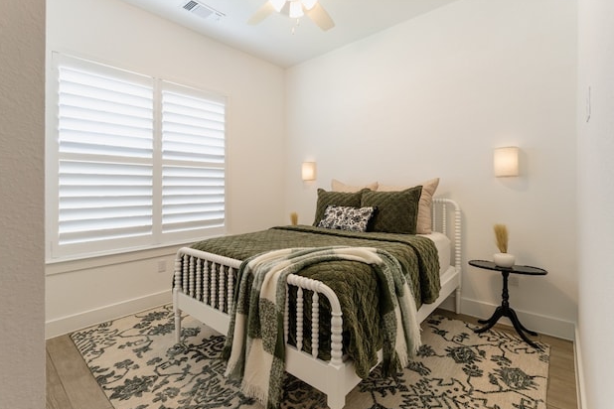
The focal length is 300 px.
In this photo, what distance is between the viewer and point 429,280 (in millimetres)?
2161

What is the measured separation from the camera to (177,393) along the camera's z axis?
1.75 m

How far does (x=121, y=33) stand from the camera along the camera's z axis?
2.86 m

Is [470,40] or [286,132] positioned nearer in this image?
[470,40]

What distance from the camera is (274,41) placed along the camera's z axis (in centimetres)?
366

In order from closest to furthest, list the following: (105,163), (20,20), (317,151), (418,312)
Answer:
(20,20) < (418,312) < (105,163) < (317,151)

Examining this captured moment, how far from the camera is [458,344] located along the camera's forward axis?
2.31 meters

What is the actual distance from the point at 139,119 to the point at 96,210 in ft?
3.24

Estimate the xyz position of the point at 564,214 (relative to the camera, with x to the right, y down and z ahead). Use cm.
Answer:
(211, 9, 245)

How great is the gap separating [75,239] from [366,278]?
101 inches

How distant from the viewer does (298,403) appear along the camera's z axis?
1661 mm

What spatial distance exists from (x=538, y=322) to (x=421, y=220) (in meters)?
1.26

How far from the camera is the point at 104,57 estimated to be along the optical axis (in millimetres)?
2741

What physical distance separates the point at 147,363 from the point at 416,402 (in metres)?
1.79

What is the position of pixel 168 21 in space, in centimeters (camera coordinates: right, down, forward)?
(-149, -197, 318)

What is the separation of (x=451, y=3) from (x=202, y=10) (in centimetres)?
249

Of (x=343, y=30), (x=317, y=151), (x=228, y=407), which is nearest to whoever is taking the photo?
(x=228, y=407)

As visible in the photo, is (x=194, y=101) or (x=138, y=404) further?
(x=194, y=101)

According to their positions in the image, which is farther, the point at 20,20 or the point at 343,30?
the point at 343,30

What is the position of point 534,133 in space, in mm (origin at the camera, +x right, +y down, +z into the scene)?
(1946, -608, 2561)

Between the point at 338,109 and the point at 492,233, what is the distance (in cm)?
231

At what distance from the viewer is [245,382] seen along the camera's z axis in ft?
5.15

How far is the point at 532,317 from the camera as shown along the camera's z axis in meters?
2.57
